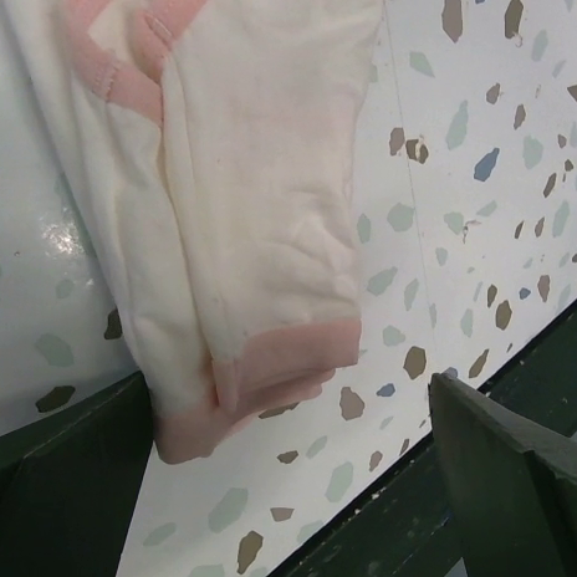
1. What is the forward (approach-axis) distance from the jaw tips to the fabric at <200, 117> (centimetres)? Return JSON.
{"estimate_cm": 3.2}
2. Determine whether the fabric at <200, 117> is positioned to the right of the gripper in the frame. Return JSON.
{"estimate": false}
